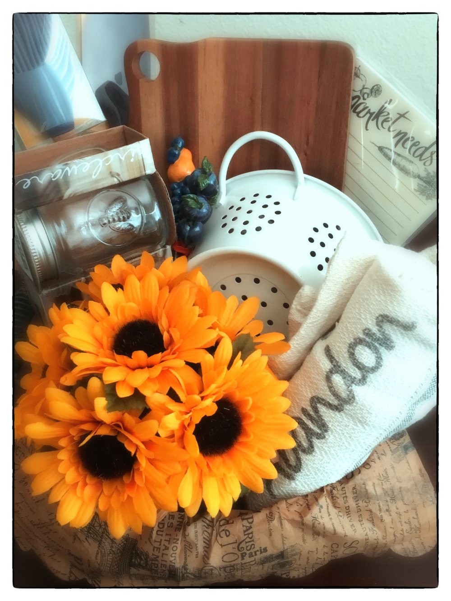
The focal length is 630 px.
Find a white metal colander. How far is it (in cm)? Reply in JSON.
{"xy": [275, 232], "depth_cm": 61.4}
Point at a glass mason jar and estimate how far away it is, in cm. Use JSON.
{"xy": [89, 231], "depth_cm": 61.5}
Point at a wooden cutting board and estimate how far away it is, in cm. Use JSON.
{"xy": [245, 101], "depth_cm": 61.6}
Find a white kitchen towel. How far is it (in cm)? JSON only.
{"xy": [356, 364], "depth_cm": 55.9}
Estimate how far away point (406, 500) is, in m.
0.60
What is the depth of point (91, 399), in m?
0.50
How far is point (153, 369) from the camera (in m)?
0.49
